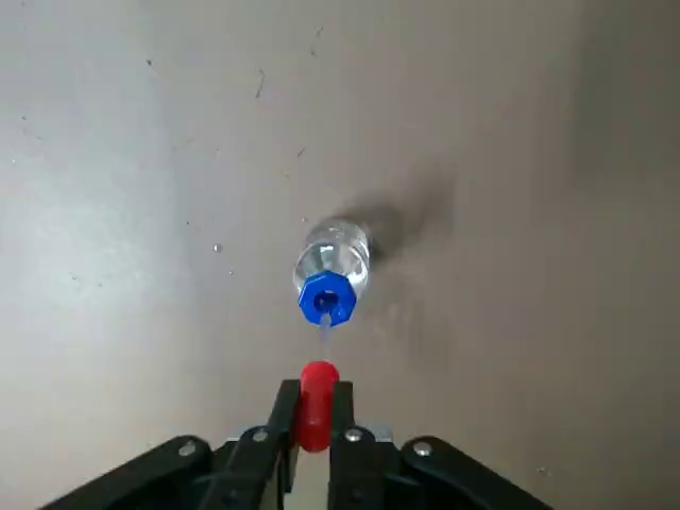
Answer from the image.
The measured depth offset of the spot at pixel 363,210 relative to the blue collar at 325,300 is 3 in.
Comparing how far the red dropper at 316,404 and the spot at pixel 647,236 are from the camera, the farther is the spot at pixel 647,236.
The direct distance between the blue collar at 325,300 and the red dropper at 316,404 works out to 5 in.
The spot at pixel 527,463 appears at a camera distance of 17 in.
